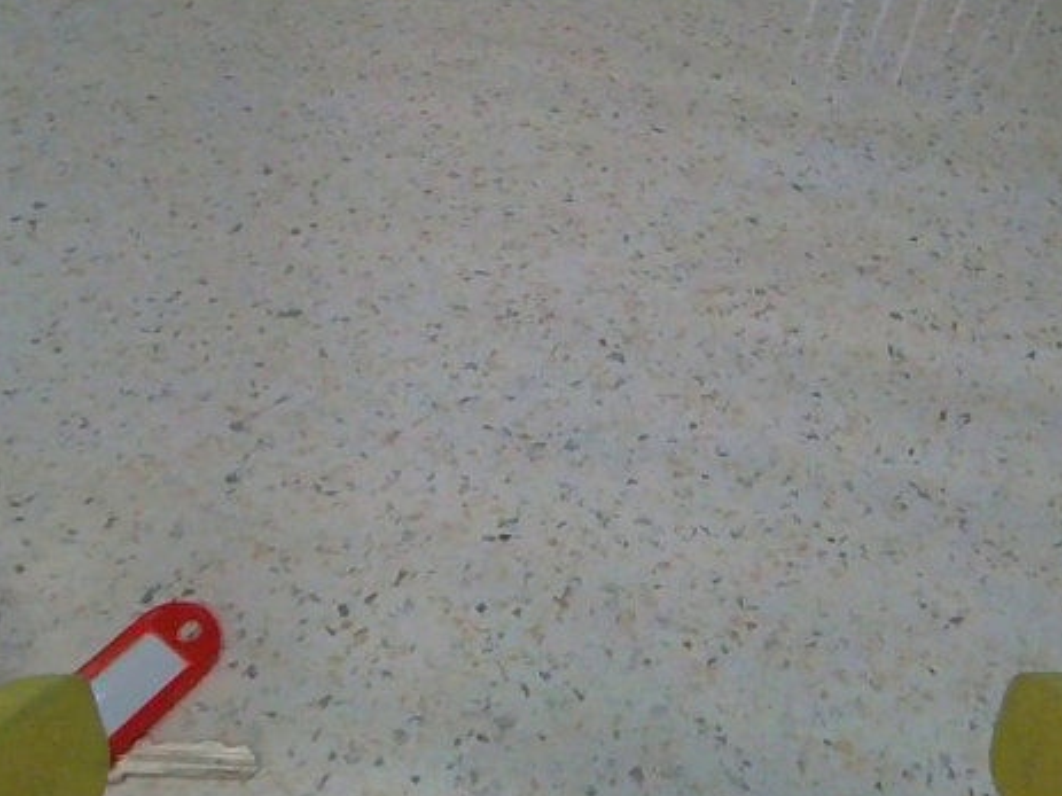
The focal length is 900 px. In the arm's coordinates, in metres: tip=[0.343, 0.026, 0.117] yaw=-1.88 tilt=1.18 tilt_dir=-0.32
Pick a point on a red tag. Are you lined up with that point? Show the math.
Red tag: at (154, 673)
Where the gripper would land if it went straight down: below the picture
Offset right in the picture ≈ -0.085 m
Offset up in the picture ≈ 0.050 m
Picture right, in the arm's axes = (cos(yaw), sin(yaw)) = (cos(-1.88), sin(-1.88)) = (-0.304, -0.953)
Picture up, in the arm's axes = (-sin(yaw), cos(yaw)) = (0.953, -0.304)
Move = offset right × picture right + offset up × picture up = -0.085 × (-0.304, -0.953) + 0.050 × (0.953, -0.304) = (0.073, 0.066) m
New position = tip + move = (0.343, 0.026) + (0.073, 0.066) = (0.416, 0.092) m
Distance to move = √(0.073² + 0.066²) = 0.098 m
Lined up (within 0.02 m)? 0.098 ≥ 0.02, so no
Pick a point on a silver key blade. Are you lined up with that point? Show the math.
Silver key blade: at (193, 765)
Where the gripper would land if it went straight down: below the picture
Offset right in the picture ≈ -0.072 m
Offset up in the picture ≈ 0.031 m
Picture right, in the arm's axes = (cos(yaw), sin(yaw)) = (cos(-1.88), sin(-1.88)) = (-0.304, -0.953)
Picture up, in the arm's axes = (-sin(yaw), cos(yaw)) = (0.953, -0.304)
Move = offset right × picture right + offset up × picture up = -0.072 × (-0.304, -0.953) + 0.031 × (0.953, -0.304) = (0.051, 0.059) m
New position = tip + move = (0.343, 0.026) + (0.051, 0.059) = (0.394, 0.085) m
Distance to move = √(0.051² + 0.059²) = 0.078 m
Lined up (within 0.02 m)? 0.078 ≥ 0.02, so no
